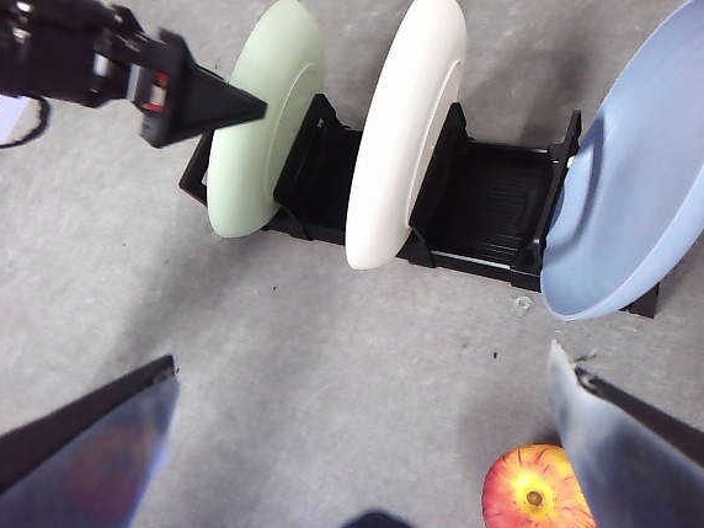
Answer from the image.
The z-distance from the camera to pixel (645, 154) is 35.3 cm.
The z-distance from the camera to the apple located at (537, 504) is 31.5 cm.
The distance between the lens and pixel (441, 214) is 46.3 cm.
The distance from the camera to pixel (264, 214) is 46.2 cm.
